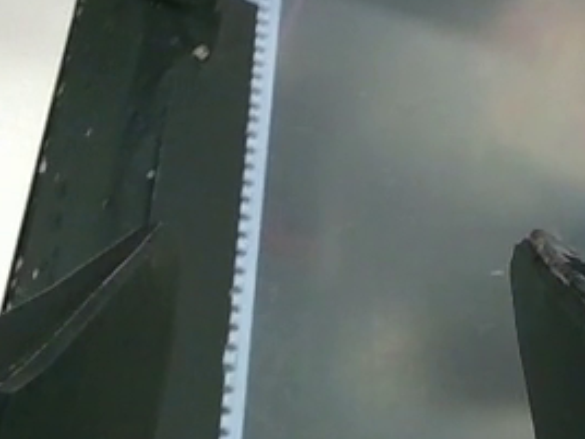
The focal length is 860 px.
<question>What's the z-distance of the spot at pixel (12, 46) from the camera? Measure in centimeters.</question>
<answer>Around 46.0 cm.</answer>
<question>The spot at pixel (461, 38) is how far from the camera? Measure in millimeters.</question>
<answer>Around 655 mm.</answer>
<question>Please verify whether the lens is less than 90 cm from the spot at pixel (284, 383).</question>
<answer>Yes.</answer>
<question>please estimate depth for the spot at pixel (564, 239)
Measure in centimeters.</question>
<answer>Around 63.1 cm.</answer>
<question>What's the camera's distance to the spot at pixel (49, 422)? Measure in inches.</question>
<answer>Around 3.6 in.</answer>
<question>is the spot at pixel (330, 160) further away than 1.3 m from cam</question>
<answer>No.</answer>
